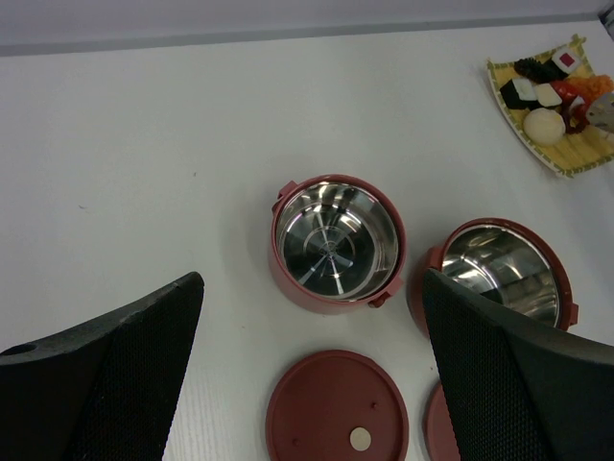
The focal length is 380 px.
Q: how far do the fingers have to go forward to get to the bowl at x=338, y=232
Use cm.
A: The bowl at x=338, y=232 is 20.1 cm ahead.
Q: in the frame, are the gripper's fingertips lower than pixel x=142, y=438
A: No.
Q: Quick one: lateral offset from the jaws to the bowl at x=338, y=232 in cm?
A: Roughly 3.2 cm to the right for the bowl at x=338, y=232.
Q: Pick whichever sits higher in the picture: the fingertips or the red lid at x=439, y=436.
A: The fingertips are higher in the picture.
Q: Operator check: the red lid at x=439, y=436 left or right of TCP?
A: That's right.
